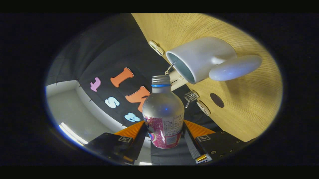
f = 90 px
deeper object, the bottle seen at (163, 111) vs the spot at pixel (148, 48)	the spot at pixel (148, 48)
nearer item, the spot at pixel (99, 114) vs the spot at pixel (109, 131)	the spot at pixel (99, 114)
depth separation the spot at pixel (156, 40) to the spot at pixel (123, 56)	0.285 m
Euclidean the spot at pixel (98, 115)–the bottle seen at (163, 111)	1.551 m
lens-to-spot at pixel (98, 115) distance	1.068 m
